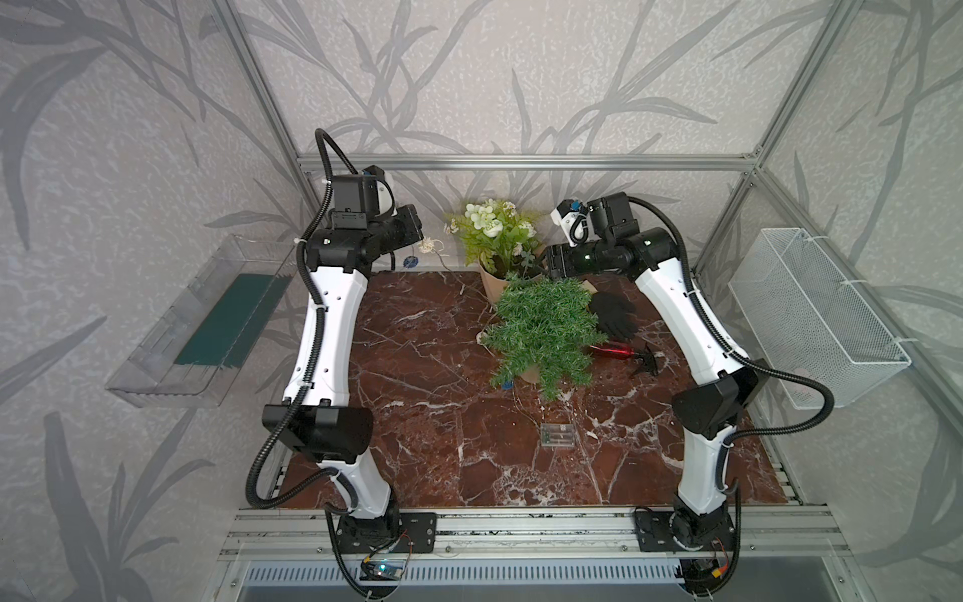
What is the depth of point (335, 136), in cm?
93.2
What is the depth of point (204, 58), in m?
0.696
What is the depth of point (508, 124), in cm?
91.4
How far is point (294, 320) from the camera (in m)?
1.001
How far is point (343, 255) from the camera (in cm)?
49.6
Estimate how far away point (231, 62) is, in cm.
76.1
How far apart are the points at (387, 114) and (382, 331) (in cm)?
57.9
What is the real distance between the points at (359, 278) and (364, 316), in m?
0.647
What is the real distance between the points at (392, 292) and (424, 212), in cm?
27.7
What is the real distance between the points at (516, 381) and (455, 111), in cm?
69.1
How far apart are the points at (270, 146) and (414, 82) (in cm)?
38.3
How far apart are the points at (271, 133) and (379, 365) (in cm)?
62.8
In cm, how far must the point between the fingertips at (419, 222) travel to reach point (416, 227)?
11.0
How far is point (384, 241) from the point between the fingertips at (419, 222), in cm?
16.4
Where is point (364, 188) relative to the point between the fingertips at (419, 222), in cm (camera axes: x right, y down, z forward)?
-3.2, -0.6, -20.8
